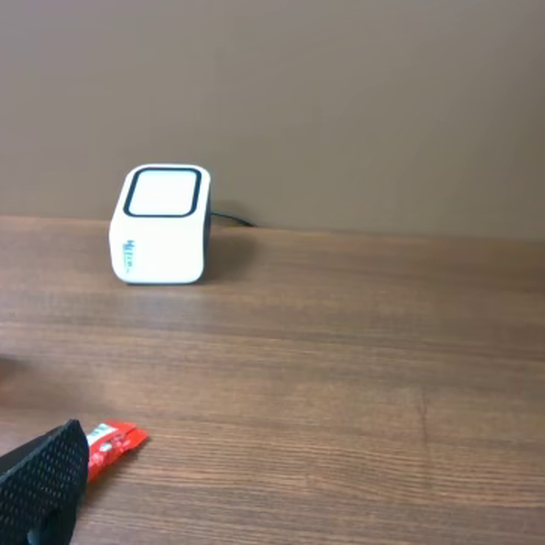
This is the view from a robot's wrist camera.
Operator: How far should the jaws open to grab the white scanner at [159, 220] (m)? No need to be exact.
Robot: 0.09 m
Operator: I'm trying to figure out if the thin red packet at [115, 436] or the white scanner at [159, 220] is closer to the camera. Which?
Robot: the thin red packet
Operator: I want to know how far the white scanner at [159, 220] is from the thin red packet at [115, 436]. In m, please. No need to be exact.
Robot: 0.23 m
